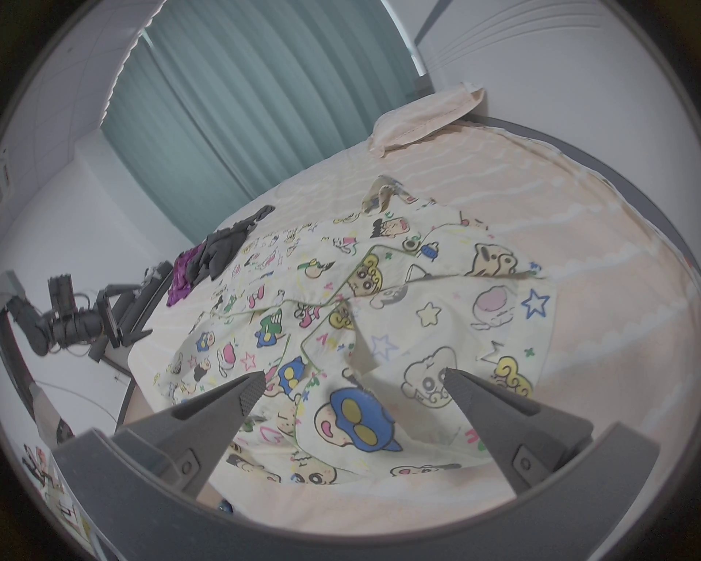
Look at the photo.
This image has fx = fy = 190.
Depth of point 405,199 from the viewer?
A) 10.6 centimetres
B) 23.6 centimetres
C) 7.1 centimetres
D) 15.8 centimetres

B)

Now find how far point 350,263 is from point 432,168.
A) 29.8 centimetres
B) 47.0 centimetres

A)

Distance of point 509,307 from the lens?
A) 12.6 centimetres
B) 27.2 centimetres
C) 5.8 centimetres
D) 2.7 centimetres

A)

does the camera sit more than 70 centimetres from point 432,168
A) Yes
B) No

B)

